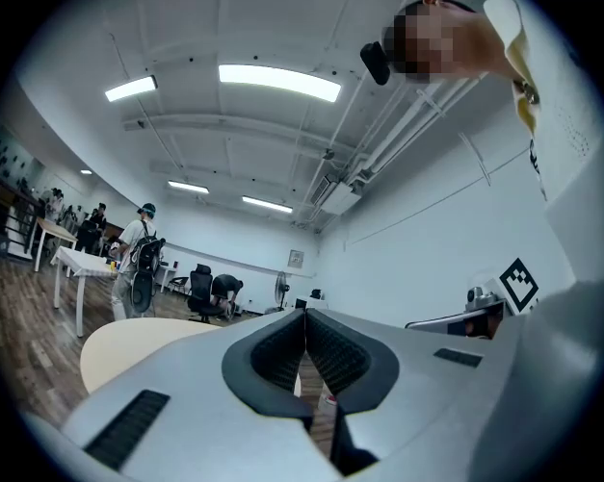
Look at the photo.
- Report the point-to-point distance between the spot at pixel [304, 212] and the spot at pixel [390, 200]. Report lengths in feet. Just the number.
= 10.1
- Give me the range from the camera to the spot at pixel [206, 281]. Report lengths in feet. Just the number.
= 9.2
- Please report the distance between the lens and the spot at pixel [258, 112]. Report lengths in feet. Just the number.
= 7.1
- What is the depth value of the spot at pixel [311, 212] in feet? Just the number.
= 16.3
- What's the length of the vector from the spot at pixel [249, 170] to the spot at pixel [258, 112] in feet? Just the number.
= 5.7
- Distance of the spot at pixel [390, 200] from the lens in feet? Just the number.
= 7.7
